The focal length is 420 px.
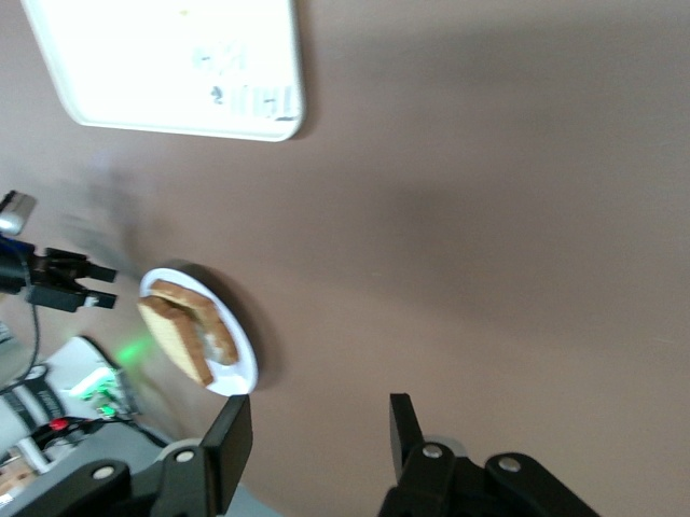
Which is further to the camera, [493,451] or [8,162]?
[8,162]

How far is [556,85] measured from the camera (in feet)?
0.86

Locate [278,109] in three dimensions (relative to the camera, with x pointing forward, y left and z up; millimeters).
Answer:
(376, 62, 136)

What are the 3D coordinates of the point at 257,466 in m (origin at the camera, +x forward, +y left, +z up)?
(0.800, 0.174, -0.399)

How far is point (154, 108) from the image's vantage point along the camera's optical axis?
464 millimetres

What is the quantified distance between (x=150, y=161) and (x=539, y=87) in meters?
0.45

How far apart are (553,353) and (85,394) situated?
37.49 inches

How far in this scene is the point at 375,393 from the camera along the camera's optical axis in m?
0.50

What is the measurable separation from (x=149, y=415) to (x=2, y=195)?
22.61 inches

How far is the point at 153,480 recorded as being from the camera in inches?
4.32

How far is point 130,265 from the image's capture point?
26.60 inches

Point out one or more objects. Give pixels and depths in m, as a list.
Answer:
- plate [239, 366]: 0.593 m

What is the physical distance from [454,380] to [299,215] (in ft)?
0.76

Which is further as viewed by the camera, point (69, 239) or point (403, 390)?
point (69, 239)

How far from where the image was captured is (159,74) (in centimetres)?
43.6

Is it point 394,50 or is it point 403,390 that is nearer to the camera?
point 394,50

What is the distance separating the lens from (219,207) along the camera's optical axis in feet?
1.60

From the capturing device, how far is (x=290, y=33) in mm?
335
